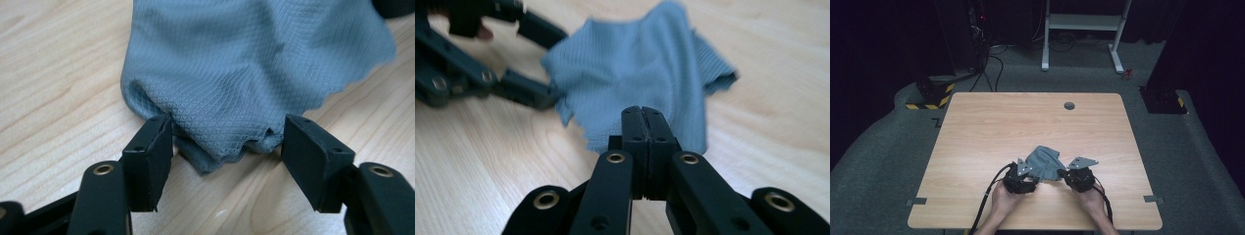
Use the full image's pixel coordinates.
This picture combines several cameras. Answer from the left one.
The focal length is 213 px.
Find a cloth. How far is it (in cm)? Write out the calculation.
Location: (245, 63)
Endpoints: (121, 87), (344, 87)
Size in the image = 344 - 121 = 223 px
Actual size ≈ 10.8 cm
Depth = focal length · actual size / size in the image = 213 · 10.8 / 223 = 10.3 cm
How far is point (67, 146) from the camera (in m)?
0.114
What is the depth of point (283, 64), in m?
0.102
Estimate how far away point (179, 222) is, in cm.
9.5
